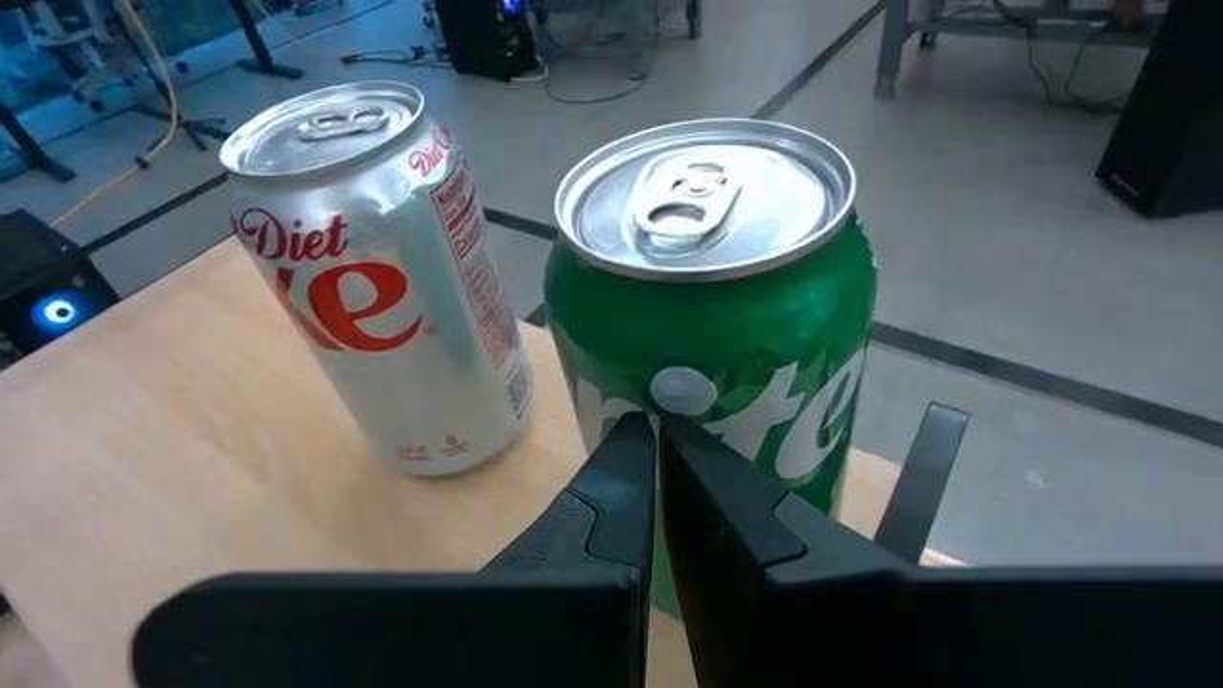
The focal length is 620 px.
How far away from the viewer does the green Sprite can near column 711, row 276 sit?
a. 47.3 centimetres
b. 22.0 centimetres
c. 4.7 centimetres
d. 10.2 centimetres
d
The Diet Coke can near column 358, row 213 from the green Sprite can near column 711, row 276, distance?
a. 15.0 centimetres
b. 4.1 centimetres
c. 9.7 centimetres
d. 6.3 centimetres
c
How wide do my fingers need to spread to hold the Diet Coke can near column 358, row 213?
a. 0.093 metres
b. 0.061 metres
b
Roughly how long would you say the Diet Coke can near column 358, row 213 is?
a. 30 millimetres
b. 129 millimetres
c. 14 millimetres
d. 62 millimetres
b
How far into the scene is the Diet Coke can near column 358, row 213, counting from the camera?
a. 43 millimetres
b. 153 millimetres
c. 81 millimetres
b
